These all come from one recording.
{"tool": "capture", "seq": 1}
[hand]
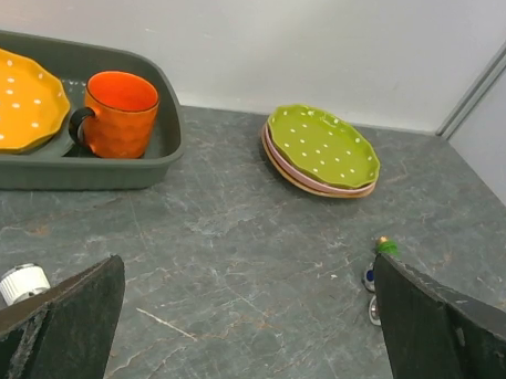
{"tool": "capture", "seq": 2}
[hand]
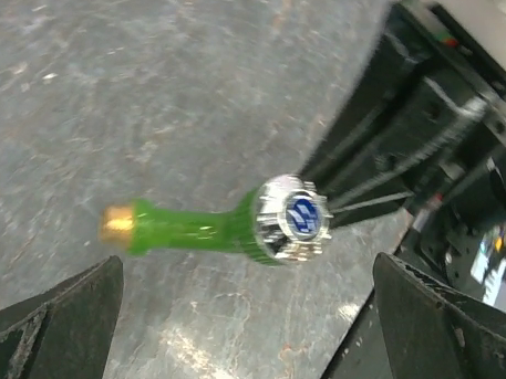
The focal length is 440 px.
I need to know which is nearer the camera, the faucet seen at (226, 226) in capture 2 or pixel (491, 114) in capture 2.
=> Pixel (491, 114) in capture 2.
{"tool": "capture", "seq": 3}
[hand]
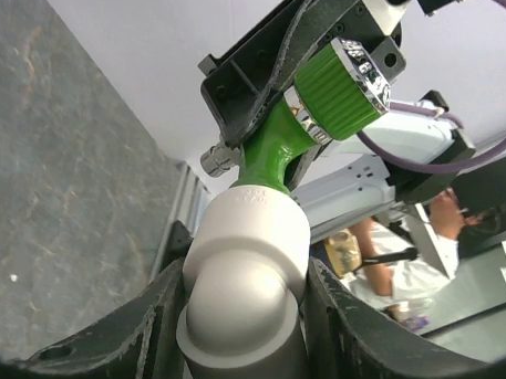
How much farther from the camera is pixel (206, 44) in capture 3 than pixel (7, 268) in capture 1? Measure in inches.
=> 15.0 inches.
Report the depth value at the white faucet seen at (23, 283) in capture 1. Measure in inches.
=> About 14.6 inches.
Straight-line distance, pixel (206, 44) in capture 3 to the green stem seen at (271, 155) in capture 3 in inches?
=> About 26.1 inches.
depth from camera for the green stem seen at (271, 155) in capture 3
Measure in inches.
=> About 7.1 inches.
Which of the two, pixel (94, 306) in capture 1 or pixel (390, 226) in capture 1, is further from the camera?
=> Pixel (390, 226) in capture 1.
